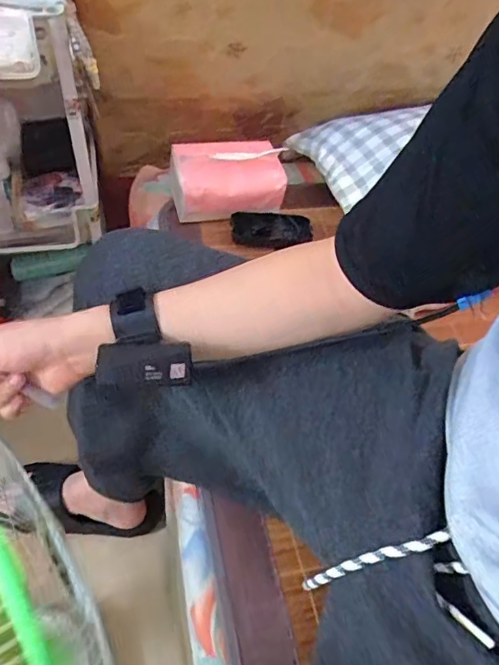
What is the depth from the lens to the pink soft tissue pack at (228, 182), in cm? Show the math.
Opposite edges: (171, 182), (287, 182)
Real span across the line of sight ≈ 16.1 cm
Span in pixels = 287 − 171 = 116 px
Focal length ≈ 530 px
Depth = focal length × real span / span in pixels = 530 × 16.1 / 116 = 73.6 cm
